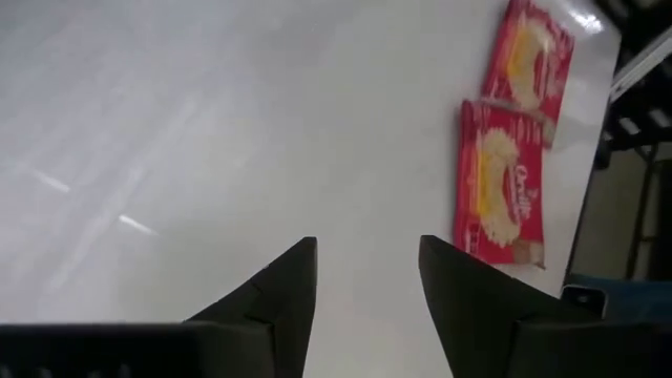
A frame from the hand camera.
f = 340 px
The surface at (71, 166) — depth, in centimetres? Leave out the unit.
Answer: 20.1
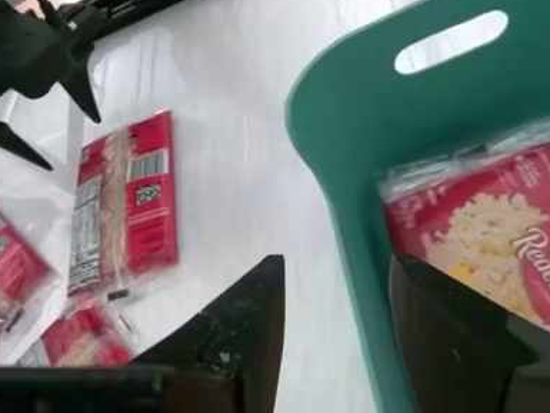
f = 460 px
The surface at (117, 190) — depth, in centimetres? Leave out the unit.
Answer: 41.3
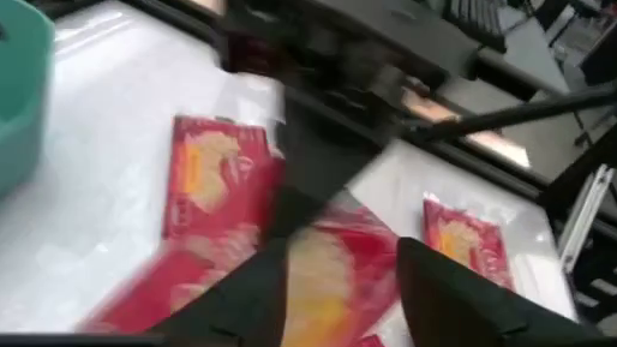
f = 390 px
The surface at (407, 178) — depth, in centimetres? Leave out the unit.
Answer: 51.9
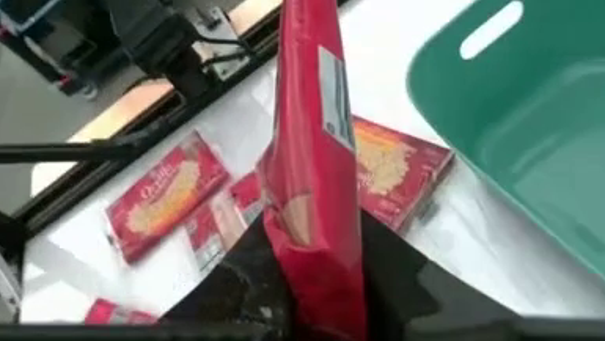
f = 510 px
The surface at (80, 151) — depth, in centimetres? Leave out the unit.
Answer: 67.0
